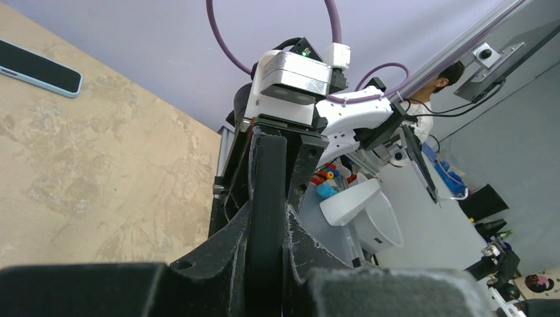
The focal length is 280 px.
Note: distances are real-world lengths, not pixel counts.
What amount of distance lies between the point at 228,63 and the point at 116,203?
0.419m

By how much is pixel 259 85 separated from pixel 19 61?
0.545 metres

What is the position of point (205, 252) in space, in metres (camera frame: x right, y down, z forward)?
(-0.023, 0.027, 0.082)

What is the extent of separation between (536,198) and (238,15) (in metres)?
2.638

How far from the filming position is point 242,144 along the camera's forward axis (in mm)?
246

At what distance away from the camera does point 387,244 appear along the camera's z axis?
1144mm

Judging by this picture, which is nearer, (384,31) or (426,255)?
(384,31)

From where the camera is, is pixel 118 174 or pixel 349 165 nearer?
pixel 118 174

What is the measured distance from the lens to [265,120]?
0.750ft

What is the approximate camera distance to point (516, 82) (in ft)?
8.402

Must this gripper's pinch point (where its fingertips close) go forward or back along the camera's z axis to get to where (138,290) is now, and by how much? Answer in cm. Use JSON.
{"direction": "back", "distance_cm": 11.7}

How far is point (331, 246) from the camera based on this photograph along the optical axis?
867 millimetres

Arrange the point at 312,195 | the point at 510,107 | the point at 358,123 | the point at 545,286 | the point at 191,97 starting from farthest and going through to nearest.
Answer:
the point at 510,107 > the point at 545,286 > the point at 312,195 > the point at 191,97 > the point at 358,123

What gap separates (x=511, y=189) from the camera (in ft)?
7.574

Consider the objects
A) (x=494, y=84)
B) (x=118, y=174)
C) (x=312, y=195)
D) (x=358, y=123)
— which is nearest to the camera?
(x=358, y=123)

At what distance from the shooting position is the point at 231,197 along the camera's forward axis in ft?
0.855

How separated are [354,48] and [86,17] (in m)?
0.619

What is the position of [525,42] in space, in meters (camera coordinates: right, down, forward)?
(0.536, -0.263, 0.624)

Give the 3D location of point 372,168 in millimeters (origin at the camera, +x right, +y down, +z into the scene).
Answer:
(475, 38, 1525)

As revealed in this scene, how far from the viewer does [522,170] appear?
2.315m

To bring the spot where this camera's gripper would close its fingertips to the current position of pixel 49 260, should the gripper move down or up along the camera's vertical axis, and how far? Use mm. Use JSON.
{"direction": "down", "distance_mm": 107}

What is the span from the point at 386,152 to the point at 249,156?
0.799 m

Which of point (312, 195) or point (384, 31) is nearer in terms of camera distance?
point (384, 31)

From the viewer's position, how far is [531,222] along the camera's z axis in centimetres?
212.5

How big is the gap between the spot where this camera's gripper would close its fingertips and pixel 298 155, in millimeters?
88

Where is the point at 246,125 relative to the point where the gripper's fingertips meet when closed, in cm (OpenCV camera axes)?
(-2.3, -5.3, 8.1)

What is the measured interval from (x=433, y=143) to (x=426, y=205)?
110.3 centimetres
